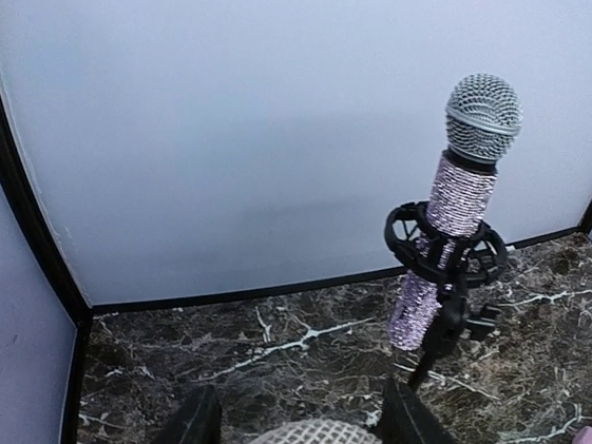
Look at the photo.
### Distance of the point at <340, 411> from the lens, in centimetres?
43.0

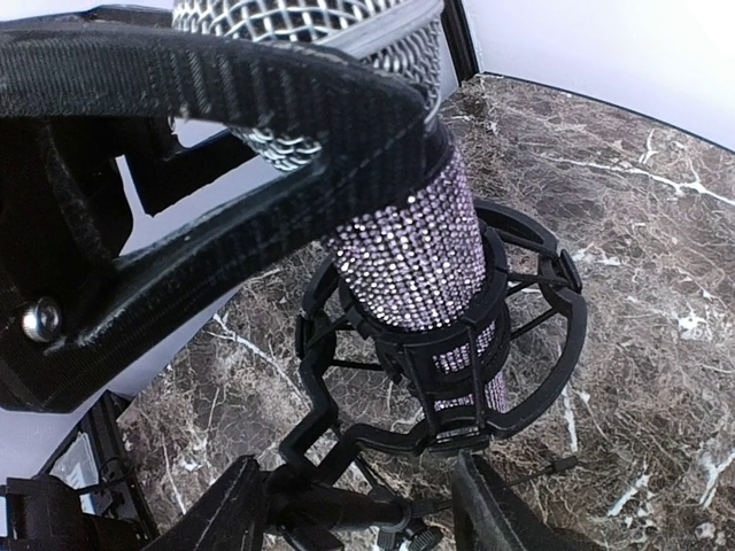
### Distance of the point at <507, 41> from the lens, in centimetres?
48.0

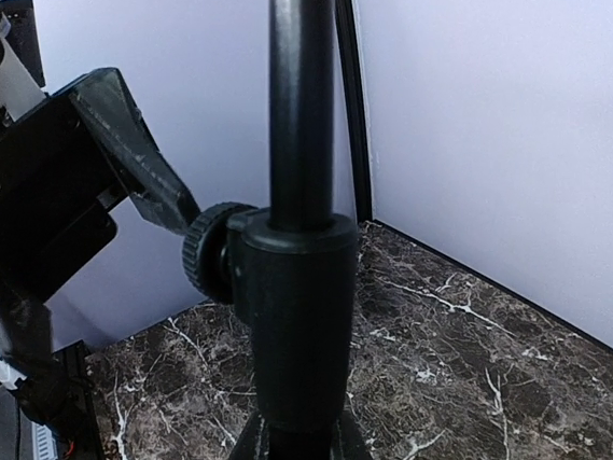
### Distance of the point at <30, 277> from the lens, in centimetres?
12.3

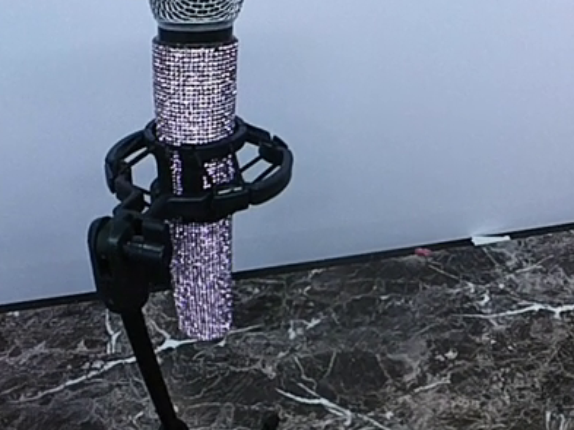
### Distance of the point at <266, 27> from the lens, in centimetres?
47.8

